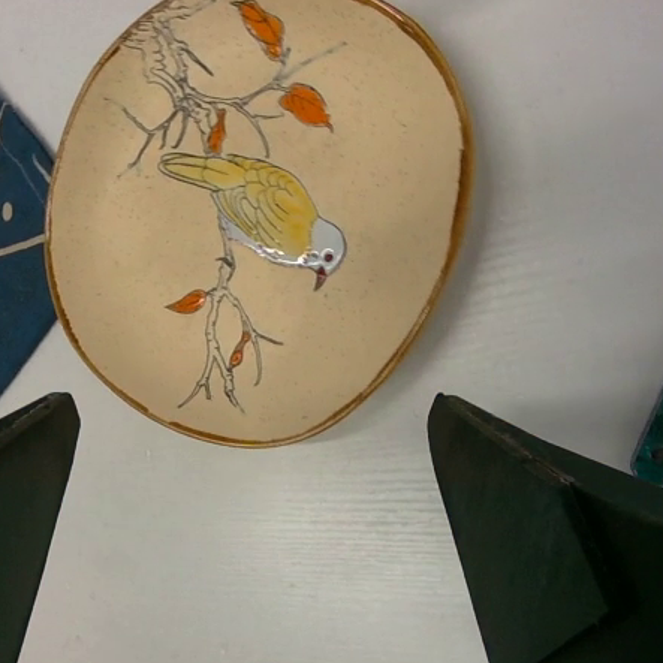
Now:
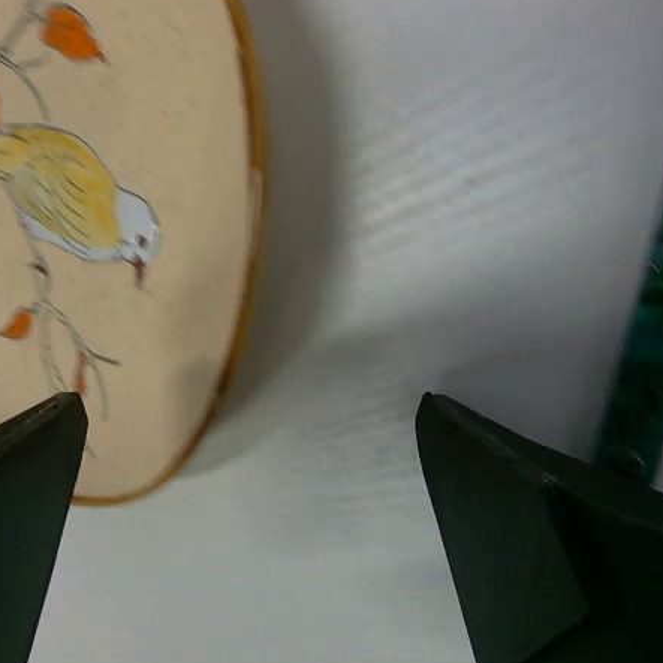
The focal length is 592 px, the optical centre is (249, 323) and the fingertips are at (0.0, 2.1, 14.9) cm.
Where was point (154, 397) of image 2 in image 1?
[311, 373]
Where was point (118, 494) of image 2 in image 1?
[269, 439]
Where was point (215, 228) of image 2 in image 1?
[398, 259]
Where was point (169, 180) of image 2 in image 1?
[366, 219]
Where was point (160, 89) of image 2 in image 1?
[375, 158]
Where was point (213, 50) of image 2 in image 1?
[432, 144]
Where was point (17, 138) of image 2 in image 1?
[235, 164]
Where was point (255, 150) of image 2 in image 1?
[458, 213]
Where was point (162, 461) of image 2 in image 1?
[318, 419]
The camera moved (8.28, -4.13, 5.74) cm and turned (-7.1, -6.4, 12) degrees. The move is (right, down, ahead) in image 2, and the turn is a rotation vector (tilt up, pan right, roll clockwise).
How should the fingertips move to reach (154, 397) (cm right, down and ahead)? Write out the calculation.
In image 1: (311, 373)
Lens distortion: small
Without the rotation = (311, 373) rotated by (7.1, 6.4, -12) degrees = (380, 279)
Shift in x = 380 - 154 = 226 px
Pixels from centre = 380 - 249 = 131 px
Depth = (focal length · move right - pixels from centre · move ahead) / shift = (592 · 8.28 - 131 · 5.74) / 226 = (4901.76 - 751.94) / 226 = 4149.82 / 226 = 18.4 cm
Right of the camera = (x - centre x) · depth / focal length = (154 - 249) · 18.4 / 592 = -3.0 cm
Down from the camera = (y - centre y) · depth / focal length = (397 - 323) · 18.4 / 592 = 2.3 cm
Offset = (right, down, depth) - fingertips = (-3.0, 2.3, 18.4) - (0.0, 2.1, 14.9) = (-3.0, 0.2, 3.5) cm
Between the fingers? no
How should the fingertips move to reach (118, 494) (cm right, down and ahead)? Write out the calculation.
In image 1: (269, 439)
Lens distortion: small
Without the rotation = (269, 439) rotated by (7.1, 6.4, -12) degrees = (351, 352)
Shift in x = 351 - 118 = 233 px
Pixels from centre = 351 - 249 = 102 px
Depth = (focal length · move right - pixels from centre · move ahead) / shift = (592 · 8.28 - 102 · 5.74) / 233 = (4901.76 - 585.48) / 233 = 4316.28 / 233 = 18.5 cm
Right of the camera = (x - centre x) · depth / focal length = (118 - 249) · 18.5 / 592 = -4.1 cm
Down from the camera = (y - centre y) · depth / focal length = (494 - 323) · 18.5 / 592 = 5.3 cm
Offset = (right, down, depth) - fingertips = (-4.1, 5.3, 18.5) - (0.0, 2.1, 14.9) = (-4.1, 3.2, 3.6) cm
Between the fingers? no
